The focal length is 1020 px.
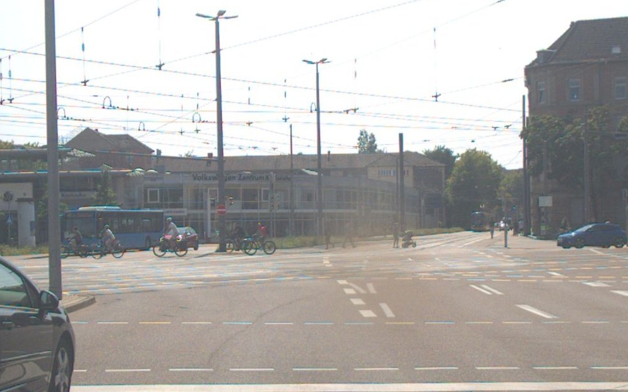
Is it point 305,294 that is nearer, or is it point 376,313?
point 376,313

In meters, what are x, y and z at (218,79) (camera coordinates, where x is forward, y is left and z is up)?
(61.83, 5.79, 6.75)

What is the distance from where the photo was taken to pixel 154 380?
10.3 metres

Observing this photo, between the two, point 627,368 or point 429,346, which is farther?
point 429,346

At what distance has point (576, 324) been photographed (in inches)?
681

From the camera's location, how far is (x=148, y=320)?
17313 millimetres

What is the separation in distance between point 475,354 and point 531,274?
63.1 ft

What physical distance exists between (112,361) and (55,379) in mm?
3798

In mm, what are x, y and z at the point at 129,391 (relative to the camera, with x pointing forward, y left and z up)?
(9615, 1770, -1778)

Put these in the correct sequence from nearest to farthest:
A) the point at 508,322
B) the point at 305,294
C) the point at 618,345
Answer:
the point at 618,345
the point at 508,322
the point at 305,294

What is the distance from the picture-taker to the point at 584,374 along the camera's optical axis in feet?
36.8

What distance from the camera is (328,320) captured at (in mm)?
17840

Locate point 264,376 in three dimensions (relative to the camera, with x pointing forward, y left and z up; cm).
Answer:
(1073, 53, -182)

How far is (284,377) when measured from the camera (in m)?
10.6

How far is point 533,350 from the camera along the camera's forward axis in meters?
13.3

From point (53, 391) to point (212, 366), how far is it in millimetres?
3318

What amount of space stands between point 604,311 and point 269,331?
25.2 feet

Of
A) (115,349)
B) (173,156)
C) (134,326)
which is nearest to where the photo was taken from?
(115,349)

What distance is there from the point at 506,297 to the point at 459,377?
43.2 feet

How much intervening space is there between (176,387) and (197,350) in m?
2.99

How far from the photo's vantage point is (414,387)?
397 inches

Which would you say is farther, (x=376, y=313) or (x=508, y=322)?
(x=376, y=313)

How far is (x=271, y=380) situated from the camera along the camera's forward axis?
10389 mm
